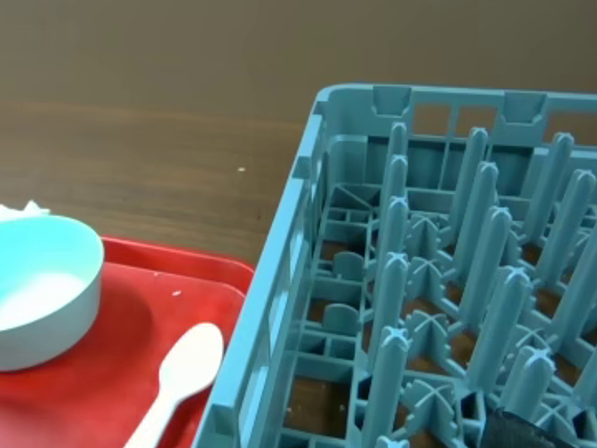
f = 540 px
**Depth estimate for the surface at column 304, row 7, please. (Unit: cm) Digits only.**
56.2

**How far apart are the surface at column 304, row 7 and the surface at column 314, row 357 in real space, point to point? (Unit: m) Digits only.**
0.391

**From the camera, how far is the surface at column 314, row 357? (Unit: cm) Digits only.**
30.9

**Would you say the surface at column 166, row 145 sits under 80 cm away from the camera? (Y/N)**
Y

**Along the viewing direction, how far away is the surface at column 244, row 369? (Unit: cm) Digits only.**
19.0

